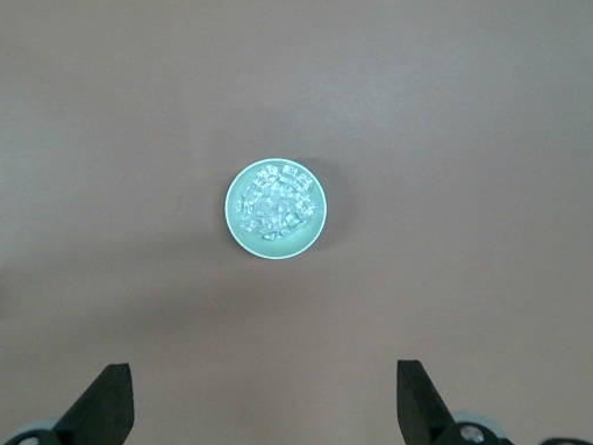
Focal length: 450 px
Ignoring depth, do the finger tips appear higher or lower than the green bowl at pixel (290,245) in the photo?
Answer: lower
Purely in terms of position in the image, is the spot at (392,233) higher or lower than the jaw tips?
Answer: higher
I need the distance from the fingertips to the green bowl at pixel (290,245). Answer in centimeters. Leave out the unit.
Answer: 44.8
